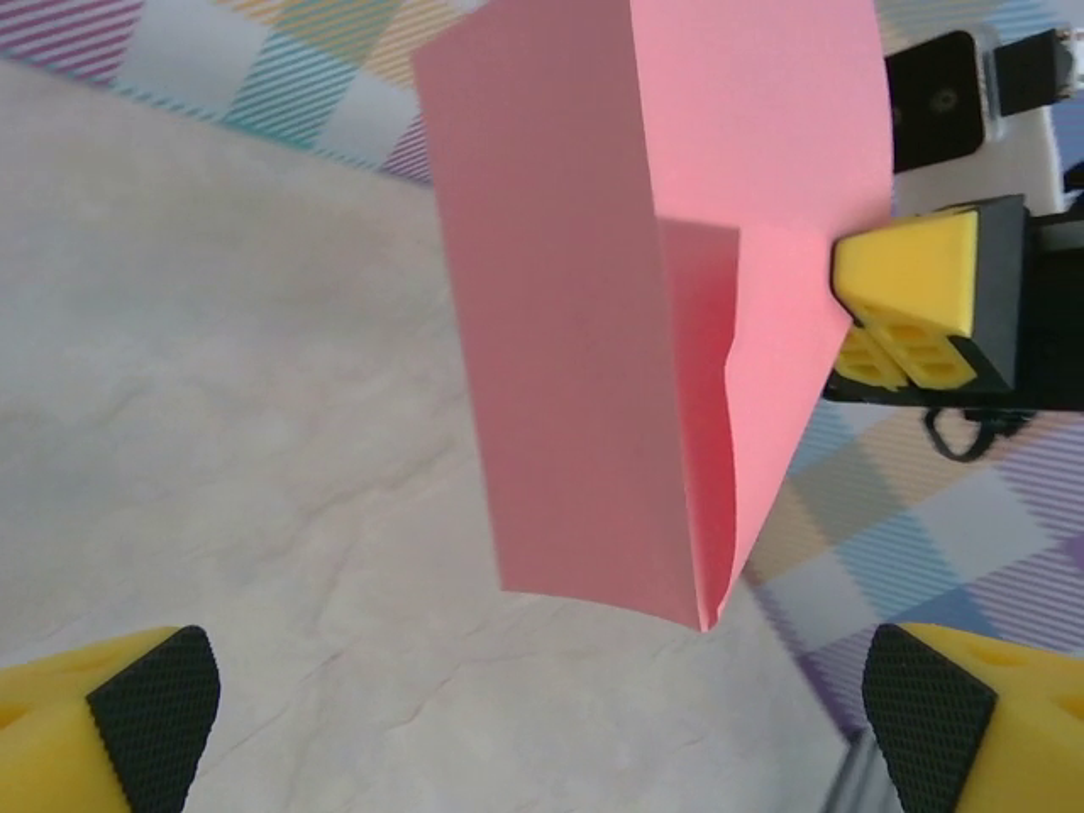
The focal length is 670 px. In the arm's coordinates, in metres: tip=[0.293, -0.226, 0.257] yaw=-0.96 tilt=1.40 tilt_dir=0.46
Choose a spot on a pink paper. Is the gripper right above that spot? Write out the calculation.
Pink paper: at (652, 165)
Going straight down, the gripper lands: below the image
Gap right in the image ≈ -0.004 m
Gap up in the image ≈ 0.096 m
Image right, in the arm's axes = (cos(yaw), sin(yaw)) = (cos(-0.96), sin(-0.96)) = (0.574, -0.819)
Image up, in the arm's axes = (-sin(yaw), cos(yaw)) = (0.819, 0.574)
Move = gap right × image right + gap up × image up = -0.004 × (0.574, -0.819) + 0.096 × (0.819, 0.574) = (0.076, 0.058) m
New position = tip + move = (0.293, -0.226) + (0.076, 0.058) = (0.369, -0.168) m
Length of the move = √(0.076² + 0.058²) = 0.096 m
Lined up (within 0.02 m)? 0.096 ≥ 0.02, so no
